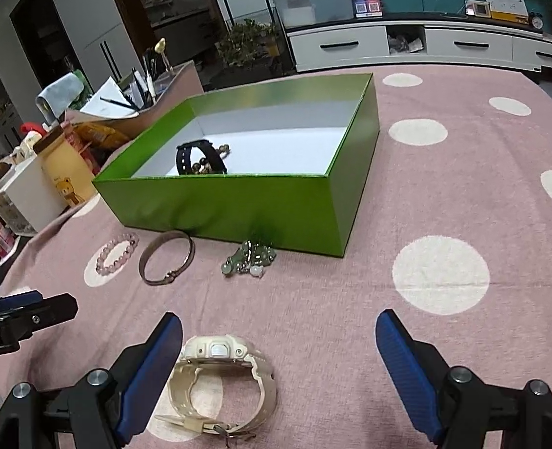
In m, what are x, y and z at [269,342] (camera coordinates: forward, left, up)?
(0.186, 0.005, -0.077)

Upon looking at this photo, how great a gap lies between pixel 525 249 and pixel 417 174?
0.127 metres

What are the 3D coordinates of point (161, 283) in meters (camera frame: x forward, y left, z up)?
(0.249, 0.102, -0.052)

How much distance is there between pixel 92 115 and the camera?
1.460 ft

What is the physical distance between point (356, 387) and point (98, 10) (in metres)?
3.175

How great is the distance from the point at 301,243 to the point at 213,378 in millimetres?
118

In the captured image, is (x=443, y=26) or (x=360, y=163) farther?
(x=443, y=26)

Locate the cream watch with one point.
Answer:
(222, 383)

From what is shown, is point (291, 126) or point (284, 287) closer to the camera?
point (284, 287)

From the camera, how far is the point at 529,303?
0.142 m

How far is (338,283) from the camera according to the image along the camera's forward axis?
20.5cm

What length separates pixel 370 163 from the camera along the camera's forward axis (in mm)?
288

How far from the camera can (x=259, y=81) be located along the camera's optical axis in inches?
67.10

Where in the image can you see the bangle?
[166,257]

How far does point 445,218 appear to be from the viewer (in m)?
0.218

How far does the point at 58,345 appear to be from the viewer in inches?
8.93

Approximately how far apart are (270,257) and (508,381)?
0.635 ft

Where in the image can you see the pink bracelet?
(117, 252)

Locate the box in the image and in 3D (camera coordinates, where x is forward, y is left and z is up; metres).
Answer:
(237, 207), at (0.224, 0.029, 0.013)

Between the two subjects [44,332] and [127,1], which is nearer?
[44,332]

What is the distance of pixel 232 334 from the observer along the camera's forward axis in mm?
198
